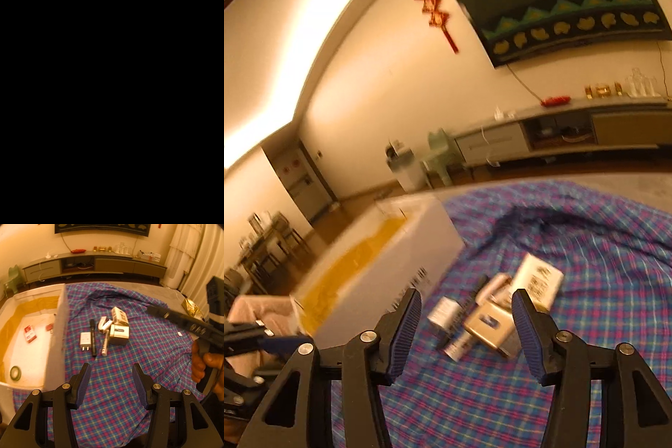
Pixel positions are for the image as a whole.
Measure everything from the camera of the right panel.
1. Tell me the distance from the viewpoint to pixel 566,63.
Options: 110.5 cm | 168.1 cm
110.5 cm
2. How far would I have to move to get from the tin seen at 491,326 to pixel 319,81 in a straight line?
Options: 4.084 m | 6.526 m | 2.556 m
4.084 m
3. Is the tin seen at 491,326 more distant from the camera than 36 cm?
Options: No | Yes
No
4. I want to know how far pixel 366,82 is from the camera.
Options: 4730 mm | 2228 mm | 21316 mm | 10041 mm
2228 mm
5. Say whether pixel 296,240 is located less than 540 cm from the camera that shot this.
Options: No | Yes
Yes
